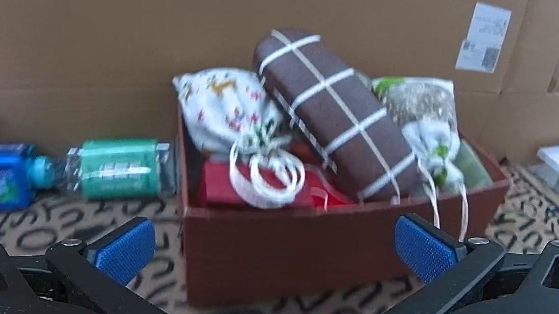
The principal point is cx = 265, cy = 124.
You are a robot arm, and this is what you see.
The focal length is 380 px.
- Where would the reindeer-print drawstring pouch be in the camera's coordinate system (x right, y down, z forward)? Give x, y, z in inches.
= [-1.3, -0.5, 10.6]
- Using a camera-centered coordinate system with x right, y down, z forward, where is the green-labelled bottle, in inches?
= [-6.5, 1.6, 13.6]
